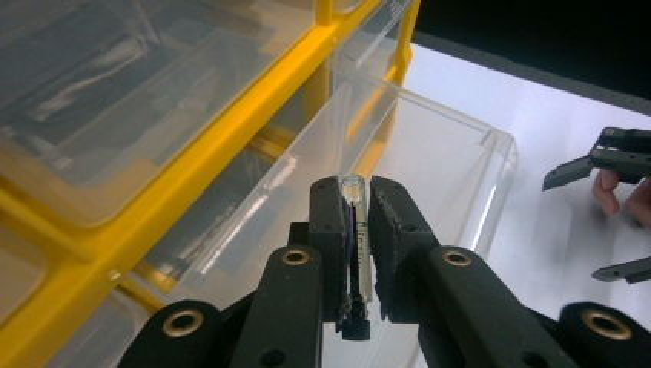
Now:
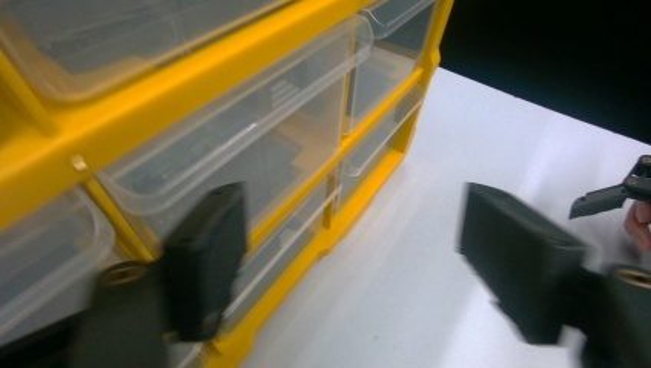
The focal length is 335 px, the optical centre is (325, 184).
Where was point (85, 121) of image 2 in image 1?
[113, 240]
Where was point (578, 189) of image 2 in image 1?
[549, 158]
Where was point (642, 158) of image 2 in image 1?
[605, 130]
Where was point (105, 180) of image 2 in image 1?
[135, 278]
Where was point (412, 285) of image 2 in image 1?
hidden
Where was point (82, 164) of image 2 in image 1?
[116, 275]
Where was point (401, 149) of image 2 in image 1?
[383, 140]
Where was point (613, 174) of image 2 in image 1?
[581, 139]
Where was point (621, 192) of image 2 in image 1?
[587, 163]
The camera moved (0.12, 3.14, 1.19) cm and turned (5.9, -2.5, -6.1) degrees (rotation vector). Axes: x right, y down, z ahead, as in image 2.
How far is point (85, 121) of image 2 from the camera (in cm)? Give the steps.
Same point in image 1: (113, 240)
Lens distortion: small
With the camera's turn undone = (113, 240) rotated by (-5.9, 2.5, 6.1) degrees = (123, 252)
Parallax in y = 252 − 121 = 131 px
Pixels from centre = 252 − 184 = 68 px
Depth = (focal length × move down − pixels from centre × move ahead) ÷ parallax = (335 × 3.14 − 68 × 1.19) ÷ 131 = (1051.9 − 80.92) ÷ 131 = 970.98 ÷ 131 = 7.4 cm
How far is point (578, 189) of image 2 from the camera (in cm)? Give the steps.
Same point in image 1: (549, 158)
Lens distortion: small
With the camera's turn undone = (549, 158) rotated by (-5.9, 2.5, 6.1) degrees = (571, 218)
Parallax in y = 218 − 189 = 29 px
Pixels from centre = 218 − 184 = 34 px
Depth = (focal length × move down − pixels from centre × move ahead) ÷ parallax = (335 × 3.14 − 34 × 1.19) ÷ 29 = (1051.9 − 40.46) ÷ 29 = 1011.44 ÷ 29 = 34.9 cm
